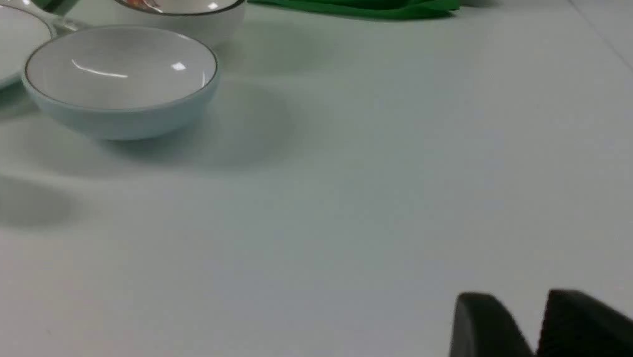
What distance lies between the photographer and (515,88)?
0.502 metres

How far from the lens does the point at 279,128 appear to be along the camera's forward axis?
0.422 m

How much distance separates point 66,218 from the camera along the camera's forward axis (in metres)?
0.325

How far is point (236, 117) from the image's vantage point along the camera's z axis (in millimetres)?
430

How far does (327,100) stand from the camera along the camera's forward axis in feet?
1.513

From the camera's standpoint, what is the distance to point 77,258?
0.302 m

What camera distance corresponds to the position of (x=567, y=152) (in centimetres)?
42.7

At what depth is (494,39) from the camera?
583 mm

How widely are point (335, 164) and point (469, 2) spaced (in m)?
0.374

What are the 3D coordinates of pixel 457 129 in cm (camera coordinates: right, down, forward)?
(10.9, -3.8, 44.1)

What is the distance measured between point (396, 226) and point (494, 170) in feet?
0.332

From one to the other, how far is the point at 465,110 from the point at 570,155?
3.45 inches

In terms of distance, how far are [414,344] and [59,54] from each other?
0.321 m

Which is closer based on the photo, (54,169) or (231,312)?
(231,312)

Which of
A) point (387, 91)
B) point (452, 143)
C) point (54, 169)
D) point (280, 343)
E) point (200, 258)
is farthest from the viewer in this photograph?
point (387, 91)

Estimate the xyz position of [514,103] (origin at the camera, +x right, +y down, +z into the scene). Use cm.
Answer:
(16.7, -6.3, 47.9)

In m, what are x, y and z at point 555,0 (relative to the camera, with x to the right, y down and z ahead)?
(0.288, -0.215, 0.692)

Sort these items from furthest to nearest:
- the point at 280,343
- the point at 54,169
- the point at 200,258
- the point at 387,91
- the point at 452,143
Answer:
1. the point at 387,91
2. the point at 452,143
3. the point at 54,169
4. the point at 200,258
5. the point at 280,343

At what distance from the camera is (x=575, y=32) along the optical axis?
614 mm

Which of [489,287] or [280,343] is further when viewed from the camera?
[489,287]

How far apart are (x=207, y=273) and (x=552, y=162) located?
0.264m

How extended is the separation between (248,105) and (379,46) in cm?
17.2

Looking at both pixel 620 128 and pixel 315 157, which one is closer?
pixel 315 157
